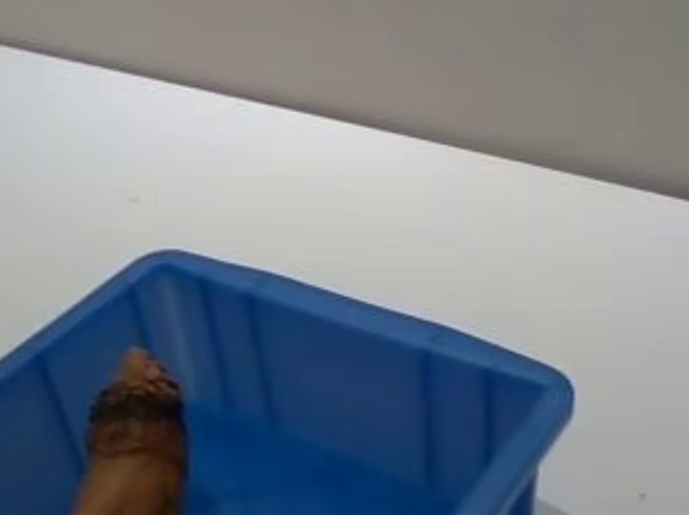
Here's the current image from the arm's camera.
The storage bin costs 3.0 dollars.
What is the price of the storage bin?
3.0 dollars

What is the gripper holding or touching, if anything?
No gripper is clearly visible

Is pixel (181, 449) more distant from the camera than 20 cm?
yes

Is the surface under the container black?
No, it is white

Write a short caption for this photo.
Brown object in a blue plastic bin

What's the range from the camera to the box at (409, 354) (centimeters)? Digits only.
31.4

camera-to-pixel (236, 183) minus camera-to-point at (112, 499) (centimeters)? Digits only.
26.0

